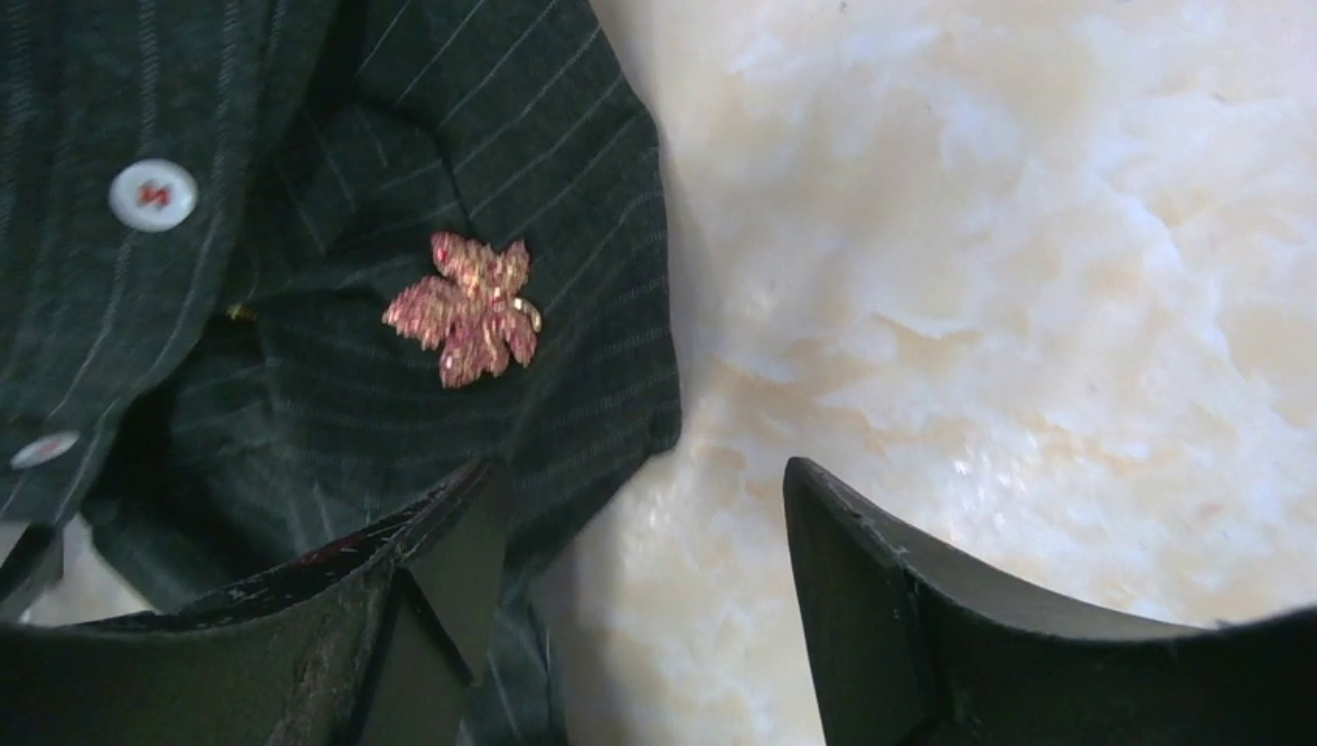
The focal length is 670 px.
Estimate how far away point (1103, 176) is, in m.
0.163
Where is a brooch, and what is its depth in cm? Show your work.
Location: (458, 311)
Opposite edges: (444, 233), (474, 380)
Apparent size = √((474 - 444)² + (380 - 233)²) = 150 px
True size ≈ 4.1 cm
Depth = focal length × true size / apparent size = 670 × 4.1 / 150 = 18.3 cm
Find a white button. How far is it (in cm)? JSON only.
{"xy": [152, 190], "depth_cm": 12.7}
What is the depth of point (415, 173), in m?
0.176
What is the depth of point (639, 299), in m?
0.185
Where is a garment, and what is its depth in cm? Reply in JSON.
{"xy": [376, 123], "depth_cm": 17.1}
